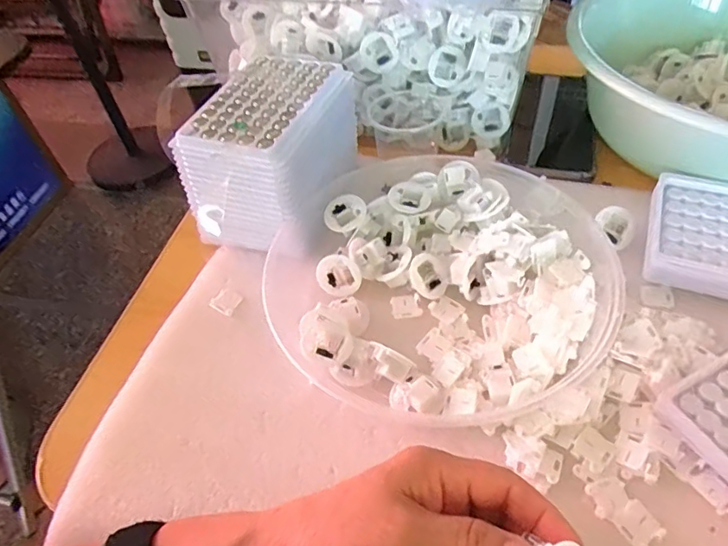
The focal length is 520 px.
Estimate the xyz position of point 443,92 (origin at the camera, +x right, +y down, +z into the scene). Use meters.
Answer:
(0.070, -0.159, 0.461)

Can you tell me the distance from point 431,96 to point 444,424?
28.9cm

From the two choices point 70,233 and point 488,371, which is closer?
point 488,371

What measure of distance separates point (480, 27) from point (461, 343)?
249mm

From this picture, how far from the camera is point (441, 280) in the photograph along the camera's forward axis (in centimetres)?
37.8

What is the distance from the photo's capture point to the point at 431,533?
0.22 metres

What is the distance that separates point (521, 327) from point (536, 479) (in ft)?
0.31

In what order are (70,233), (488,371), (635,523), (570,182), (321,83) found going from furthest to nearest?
1. (70,233)
2. (570,182)
3. (321,83)
4. (488,371)
5. (635,523)

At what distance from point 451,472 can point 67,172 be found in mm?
1481

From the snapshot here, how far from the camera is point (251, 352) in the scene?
0.36 m

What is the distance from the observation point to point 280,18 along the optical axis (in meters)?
0.48

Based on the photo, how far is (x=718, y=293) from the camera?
0.35 m

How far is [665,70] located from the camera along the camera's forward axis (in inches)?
21.15

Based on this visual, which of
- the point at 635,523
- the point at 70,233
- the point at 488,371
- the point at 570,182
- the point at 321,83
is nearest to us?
the point at 635,523

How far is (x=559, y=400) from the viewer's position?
1.011 feet

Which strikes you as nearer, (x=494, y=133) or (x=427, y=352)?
(x=427, y=352)

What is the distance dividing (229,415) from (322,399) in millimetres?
59

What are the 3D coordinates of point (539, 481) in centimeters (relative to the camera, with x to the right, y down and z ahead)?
(9.7, 11.5, 28.9)

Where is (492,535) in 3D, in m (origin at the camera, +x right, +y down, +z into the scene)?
(0.055, 0.112, 0.224)

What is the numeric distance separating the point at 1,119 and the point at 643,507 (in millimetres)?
1488

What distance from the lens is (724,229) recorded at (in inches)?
14.46

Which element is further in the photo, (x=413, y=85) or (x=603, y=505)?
(x=413, y=85)

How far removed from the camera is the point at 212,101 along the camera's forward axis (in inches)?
15.95
